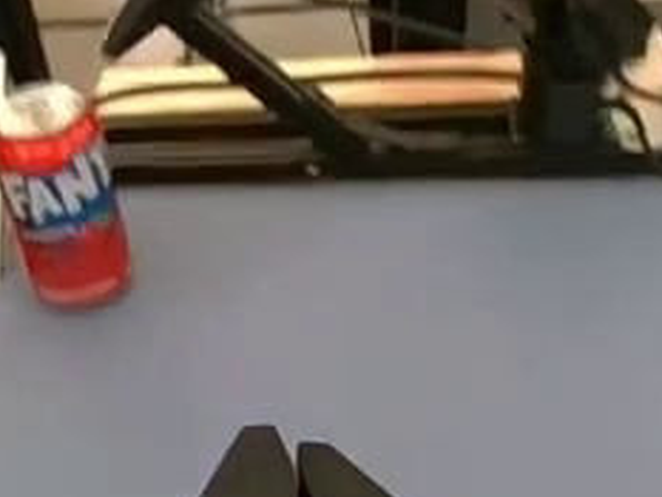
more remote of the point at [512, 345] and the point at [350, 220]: The point at [350, 220]
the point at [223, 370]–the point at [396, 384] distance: 9 centimetres
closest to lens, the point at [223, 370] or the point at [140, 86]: The point at [223, 370]
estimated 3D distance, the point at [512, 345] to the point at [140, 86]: 39 centimetres
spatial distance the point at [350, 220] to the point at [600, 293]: 16 centimetres
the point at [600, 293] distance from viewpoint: 54 centimetres
